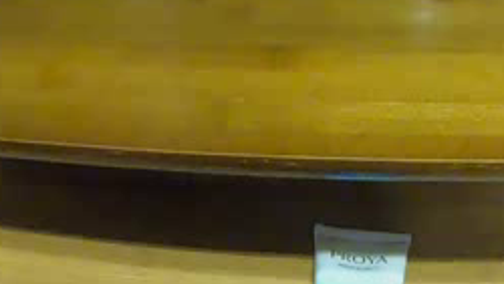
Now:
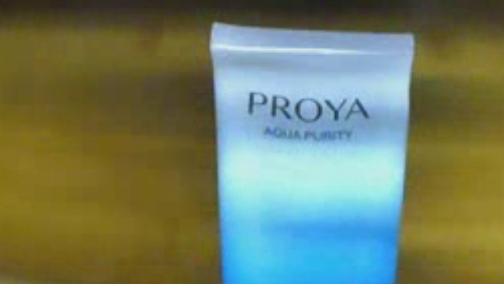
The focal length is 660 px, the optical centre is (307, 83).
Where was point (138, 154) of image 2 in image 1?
[189, 62]
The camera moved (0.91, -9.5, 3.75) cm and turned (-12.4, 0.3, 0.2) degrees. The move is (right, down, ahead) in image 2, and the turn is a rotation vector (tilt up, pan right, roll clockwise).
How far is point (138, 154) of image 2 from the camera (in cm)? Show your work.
Same point in image 1: (189, 62)
Lens distortion: too large to triangulate
Depth ~ 22.6 cm
